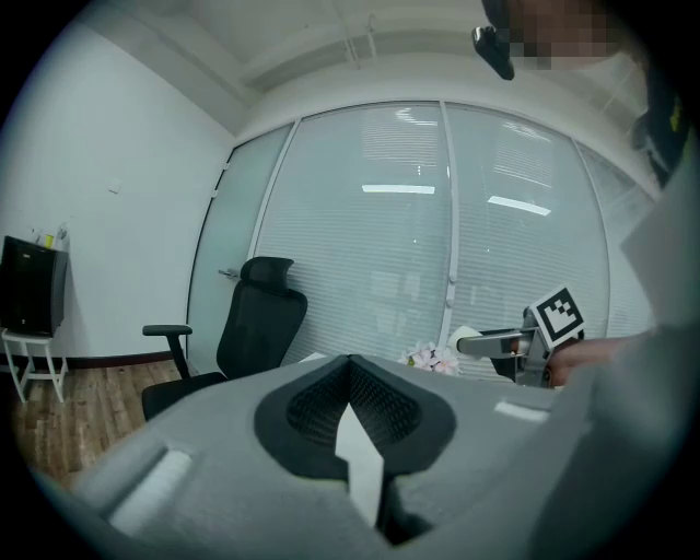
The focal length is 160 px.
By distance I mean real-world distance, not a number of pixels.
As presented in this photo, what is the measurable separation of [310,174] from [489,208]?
1005mm

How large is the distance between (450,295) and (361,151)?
911mm

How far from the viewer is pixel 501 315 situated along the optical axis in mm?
546

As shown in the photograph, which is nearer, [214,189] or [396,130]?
[396,130]

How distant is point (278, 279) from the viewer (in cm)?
70.0

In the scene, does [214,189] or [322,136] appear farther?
[214,189]

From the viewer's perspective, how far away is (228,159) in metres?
1.343

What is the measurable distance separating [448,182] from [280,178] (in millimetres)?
1033

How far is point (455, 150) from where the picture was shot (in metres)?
0.672

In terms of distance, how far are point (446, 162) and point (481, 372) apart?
3.330 ft

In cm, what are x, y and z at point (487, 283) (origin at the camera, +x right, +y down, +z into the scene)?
(58.3, 3.0, 58.2)

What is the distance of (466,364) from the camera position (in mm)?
564

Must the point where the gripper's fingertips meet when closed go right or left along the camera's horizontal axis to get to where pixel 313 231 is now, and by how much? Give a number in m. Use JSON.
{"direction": "left", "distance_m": 0.203}

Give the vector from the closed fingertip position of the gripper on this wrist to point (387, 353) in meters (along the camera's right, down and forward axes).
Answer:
(0.158, 0.285, 0.564)

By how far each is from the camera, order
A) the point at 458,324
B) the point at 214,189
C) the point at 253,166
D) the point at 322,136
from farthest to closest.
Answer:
1. the point at 214,189
2. the point at 253,166
3. the point at 322,136
4. the point at 458,324

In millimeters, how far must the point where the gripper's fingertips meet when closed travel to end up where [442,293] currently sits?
652

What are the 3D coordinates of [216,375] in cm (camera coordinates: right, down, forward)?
(-75.0, 55.8, 69.3)

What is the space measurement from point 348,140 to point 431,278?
967 mm

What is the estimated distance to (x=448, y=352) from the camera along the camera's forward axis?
0.380m

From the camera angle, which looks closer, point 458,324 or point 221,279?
point 458,324

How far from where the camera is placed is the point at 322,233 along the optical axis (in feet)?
2.753

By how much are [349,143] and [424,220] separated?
69.1cm

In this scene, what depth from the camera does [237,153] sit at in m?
1.296

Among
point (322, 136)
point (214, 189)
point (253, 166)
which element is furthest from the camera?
point (214, 189)

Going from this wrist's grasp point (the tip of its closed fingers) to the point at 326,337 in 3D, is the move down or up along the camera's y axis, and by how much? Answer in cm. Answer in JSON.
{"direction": "down", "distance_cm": 24.1}

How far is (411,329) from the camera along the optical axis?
658 millimetres

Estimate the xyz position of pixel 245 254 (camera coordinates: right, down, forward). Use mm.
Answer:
(-696, -150, 994)
